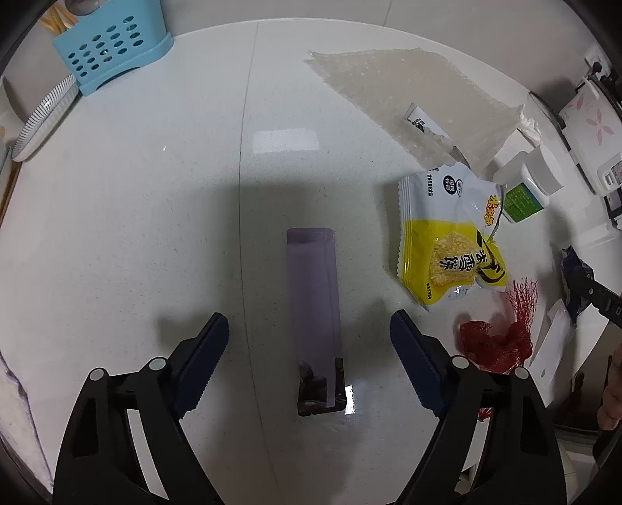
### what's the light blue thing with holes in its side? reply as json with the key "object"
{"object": "basket"}

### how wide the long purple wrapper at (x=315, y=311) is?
The long purple wrapper at (x=315, y=311): about 27 mm.

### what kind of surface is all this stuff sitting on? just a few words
a shiny white tabletop

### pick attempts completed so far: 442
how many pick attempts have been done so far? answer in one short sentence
442 pick attempts have been completed so far.

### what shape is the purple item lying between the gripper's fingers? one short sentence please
it's a long, thin rectangle.

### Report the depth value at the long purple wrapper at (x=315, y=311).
126 mm or so.

